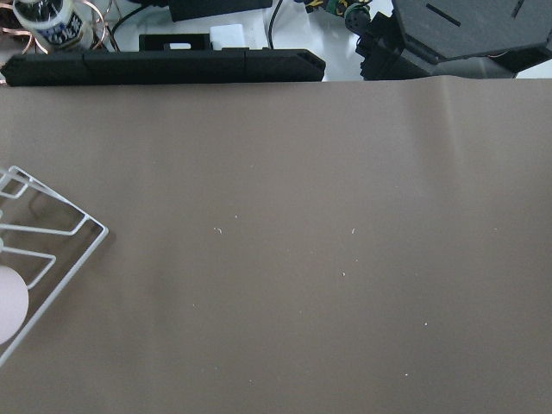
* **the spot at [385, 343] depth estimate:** 477 mm
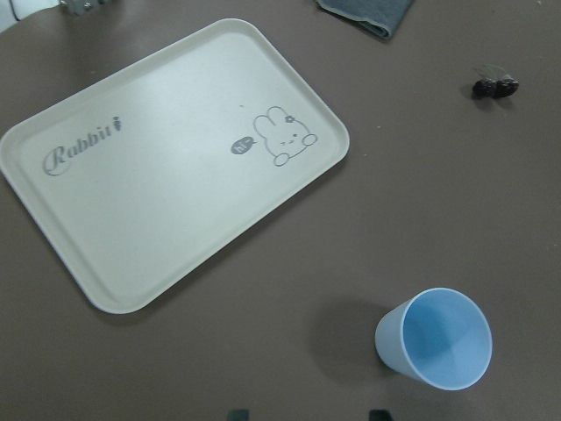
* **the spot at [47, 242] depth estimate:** 373 mm
